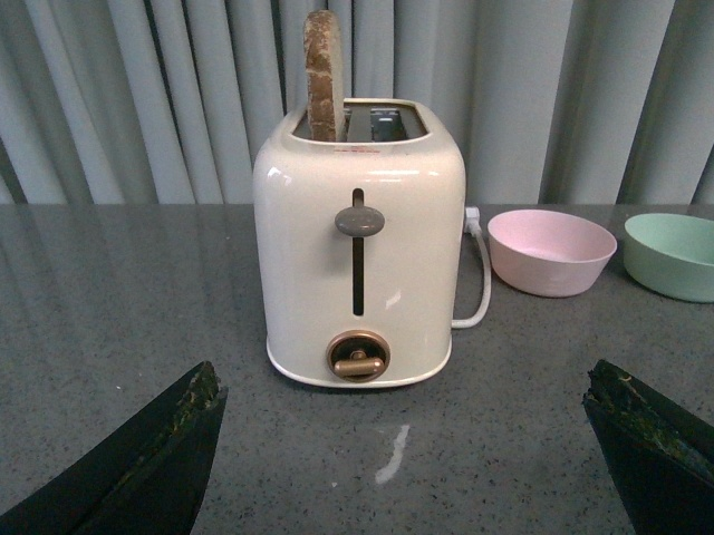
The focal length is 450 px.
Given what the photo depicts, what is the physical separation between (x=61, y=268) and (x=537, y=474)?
0.48 meters

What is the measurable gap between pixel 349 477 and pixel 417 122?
24.5 centimetres

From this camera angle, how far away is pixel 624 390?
8.6 cm

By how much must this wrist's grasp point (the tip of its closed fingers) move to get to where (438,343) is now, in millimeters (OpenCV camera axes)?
(45, 25, 190)

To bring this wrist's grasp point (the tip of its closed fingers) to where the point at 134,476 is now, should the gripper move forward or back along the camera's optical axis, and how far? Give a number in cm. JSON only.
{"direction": "back", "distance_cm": 3.5}

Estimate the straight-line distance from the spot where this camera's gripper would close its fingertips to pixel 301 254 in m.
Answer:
0.16

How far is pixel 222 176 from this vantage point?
0.61 m

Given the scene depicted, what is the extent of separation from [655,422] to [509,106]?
55.5 centimetres

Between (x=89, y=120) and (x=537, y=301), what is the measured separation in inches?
22.70

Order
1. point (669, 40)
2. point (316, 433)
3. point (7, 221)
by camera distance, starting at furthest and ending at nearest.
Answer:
point (7, 221) > point (669, 40) > point (316, 433)

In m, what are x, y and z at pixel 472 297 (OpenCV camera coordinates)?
(0.107, 0.022, 0.414)

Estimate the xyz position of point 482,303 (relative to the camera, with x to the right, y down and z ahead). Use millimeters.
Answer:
(112, 27, 397)

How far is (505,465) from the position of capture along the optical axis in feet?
0.85

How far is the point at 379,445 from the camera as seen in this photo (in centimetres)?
27.1

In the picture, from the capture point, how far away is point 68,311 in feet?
1.31

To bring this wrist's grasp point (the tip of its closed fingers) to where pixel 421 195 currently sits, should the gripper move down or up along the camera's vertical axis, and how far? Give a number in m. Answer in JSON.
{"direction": "up", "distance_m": 0.063}

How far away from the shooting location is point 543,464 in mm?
258

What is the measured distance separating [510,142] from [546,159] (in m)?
0.08

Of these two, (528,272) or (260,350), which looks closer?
(260,350)

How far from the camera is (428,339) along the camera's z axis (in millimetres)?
283

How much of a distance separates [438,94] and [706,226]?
1.103 ft

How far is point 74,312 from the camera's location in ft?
1.30

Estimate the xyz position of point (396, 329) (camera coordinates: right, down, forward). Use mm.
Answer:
(24, 34, 272)

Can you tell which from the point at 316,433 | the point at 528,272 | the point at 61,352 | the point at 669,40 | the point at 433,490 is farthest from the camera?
the point at 669,40

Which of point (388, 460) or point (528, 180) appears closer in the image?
point (388, 460)

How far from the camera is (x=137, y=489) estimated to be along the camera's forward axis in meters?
0.07

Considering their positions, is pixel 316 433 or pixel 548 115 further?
pixel 548 115
